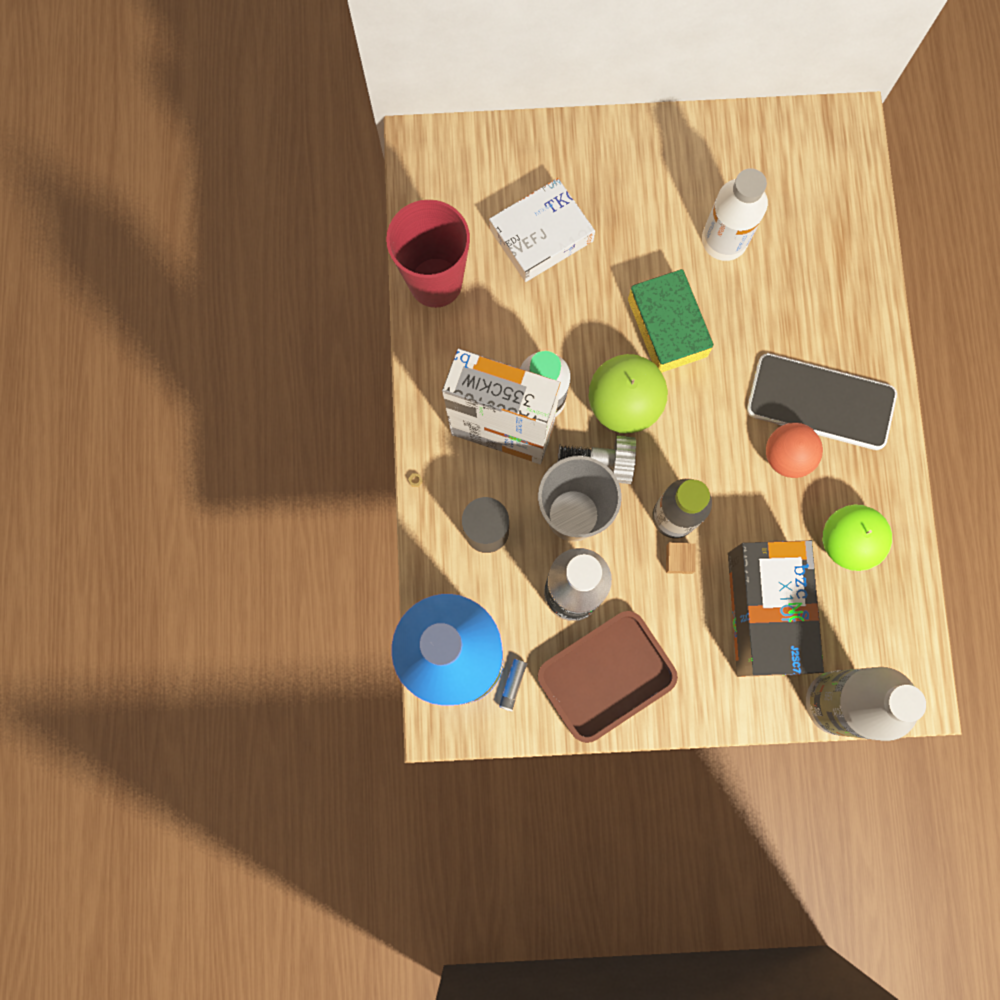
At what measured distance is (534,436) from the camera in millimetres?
1013

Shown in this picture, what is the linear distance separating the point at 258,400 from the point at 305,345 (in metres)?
0.120

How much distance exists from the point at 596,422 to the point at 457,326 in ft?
0.592

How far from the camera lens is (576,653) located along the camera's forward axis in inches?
42.57

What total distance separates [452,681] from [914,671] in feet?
1.711

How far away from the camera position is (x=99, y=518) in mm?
1732

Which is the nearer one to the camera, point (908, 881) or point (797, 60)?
point (797, 60)

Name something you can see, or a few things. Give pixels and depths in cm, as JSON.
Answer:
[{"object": "box", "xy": [541, 229], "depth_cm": 113.8}, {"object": "sponge", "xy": [670, 320], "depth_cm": 111.0}]

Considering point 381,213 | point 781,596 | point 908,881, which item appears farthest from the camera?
point 381,213

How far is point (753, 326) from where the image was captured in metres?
1.146

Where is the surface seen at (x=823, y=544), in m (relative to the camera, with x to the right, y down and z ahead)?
(0.325, 0.045, 1.084)

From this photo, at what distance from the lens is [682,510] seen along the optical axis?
39.62 inches

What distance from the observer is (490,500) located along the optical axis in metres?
1.046

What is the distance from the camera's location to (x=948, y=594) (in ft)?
5.576

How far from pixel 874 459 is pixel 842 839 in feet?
2.522

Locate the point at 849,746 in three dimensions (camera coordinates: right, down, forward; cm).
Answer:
(53.7, 37.9, 165.8)

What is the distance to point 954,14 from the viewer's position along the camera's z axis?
1.885m

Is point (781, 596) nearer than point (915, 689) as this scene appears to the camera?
No
